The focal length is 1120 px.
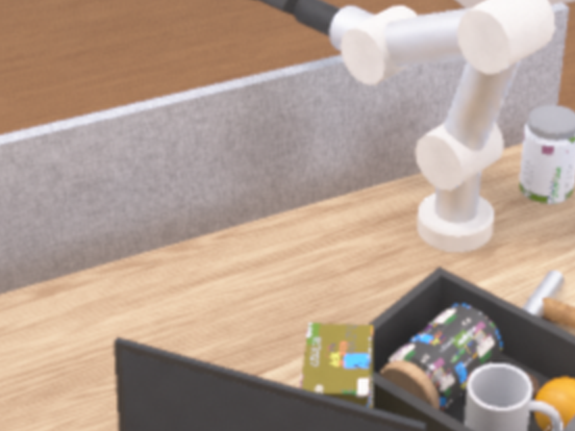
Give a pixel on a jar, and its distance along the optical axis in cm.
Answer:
(444, 357), 120.4 cm

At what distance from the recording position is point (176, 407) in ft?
3.558

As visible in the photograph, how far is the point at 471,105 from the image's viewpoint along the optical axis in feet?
4.396

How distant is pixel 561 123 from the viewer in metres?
1.492

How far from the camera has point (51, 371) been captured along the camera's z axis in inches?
52.67

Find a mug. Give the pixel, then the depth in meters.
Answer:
(507,423), 1.125 meters

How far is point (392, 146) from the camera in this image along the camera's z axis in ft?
5.731

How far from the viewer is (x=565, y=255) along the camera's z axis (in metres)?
1.458

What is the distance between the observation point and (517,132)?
72.34 inches
